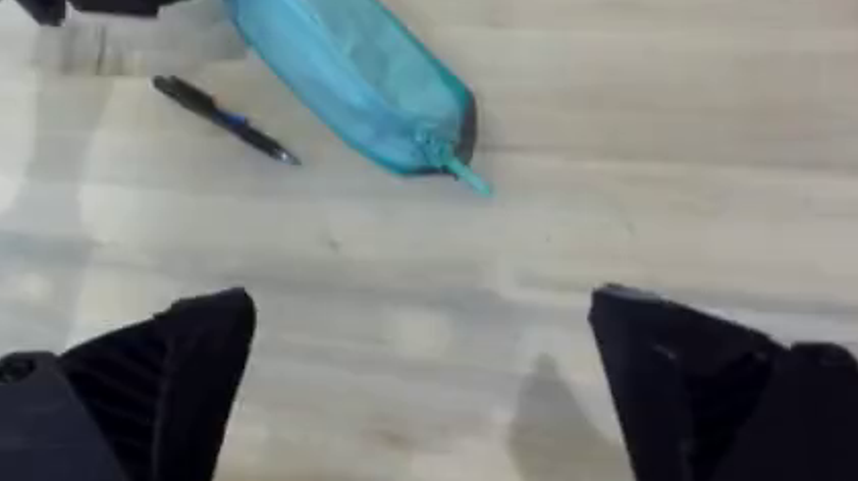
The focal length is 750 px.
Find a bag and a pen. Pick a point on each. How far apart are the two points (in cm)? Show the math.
Bag: at (329, 37), depth: about 45.3 cm
Pen: at (184, 92), depth: about 57.7 cm
Offset in the image plane: about 12.7 cm
Depth offset = 57.7 - 45.3 = 12.4 cm
Total distance = sqrt(offset in the image plane^2 + depth offset^2) = sqrt(12.7^2 + 12.4^2) = 17.7 cm
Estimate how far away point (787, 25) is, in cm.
46.3
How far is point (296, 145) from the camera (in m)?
0.549
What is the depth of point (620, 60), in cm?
49.0
